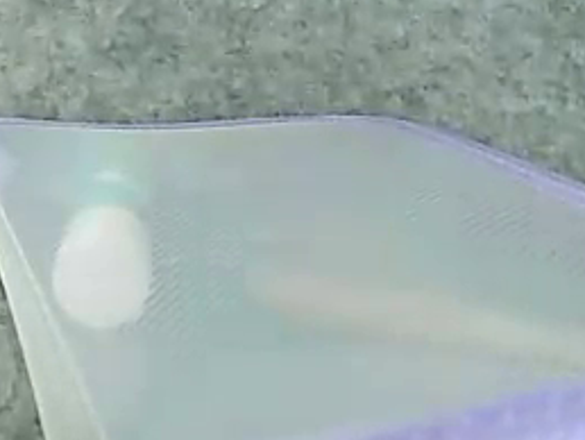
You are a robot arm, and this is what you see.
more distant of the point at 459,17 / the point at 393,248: the point at 459,17
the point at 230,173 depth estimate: 28.0 cm
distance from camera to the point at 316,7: 32.7 cm
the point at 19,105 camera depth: 28.9 cm
